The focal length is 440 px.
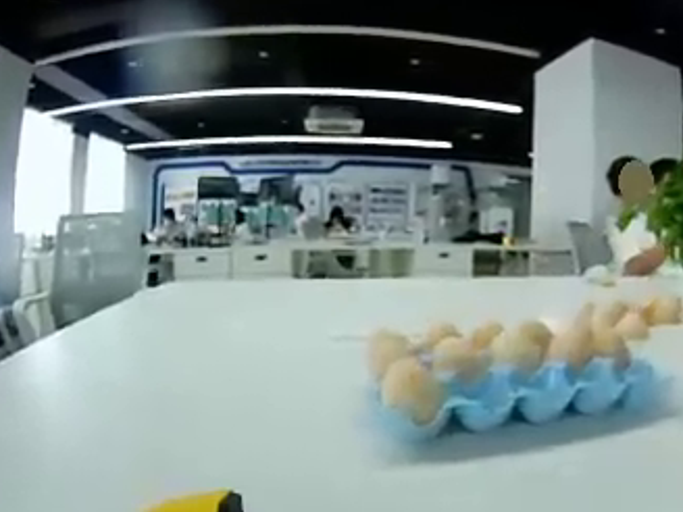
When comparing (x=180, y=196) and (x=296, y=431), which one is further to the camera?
(x=180, y=196)

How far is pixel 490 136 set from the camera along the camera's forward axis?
5.47m

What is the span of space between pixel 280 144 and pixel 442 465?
6244mm

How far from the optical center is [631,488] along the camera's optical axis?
0.610 feet

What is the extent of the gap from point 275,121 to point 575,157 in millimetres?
4225

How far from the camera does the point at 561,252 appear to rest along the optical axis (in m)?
3.08

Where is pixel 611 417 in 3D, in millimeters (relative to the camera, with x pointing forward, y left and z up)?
(280, -205, -128)

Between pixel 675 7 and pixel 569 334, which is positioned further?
pixel 675 7

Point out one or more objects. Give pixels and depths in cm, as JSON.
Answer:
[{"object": "blue egg tray", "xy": [519, 398], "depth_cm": 26.9}]

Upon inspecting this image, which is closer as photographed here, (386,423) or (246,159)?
(386,423)

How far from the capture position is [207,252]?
2765mm

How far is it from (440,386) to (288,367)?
217 millimetres

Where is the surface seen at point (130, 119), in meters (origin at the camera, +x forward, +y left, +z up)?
(6.136, 3.452, 2.084)

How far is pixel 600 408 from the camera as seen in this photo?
0.27m

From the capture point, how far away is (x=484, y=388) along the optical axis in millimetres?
285

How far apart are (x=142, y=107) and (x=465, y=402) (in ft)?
21.58

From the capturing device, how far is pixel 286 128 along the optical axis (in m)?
6.15

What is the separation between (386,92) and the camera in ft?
16.62
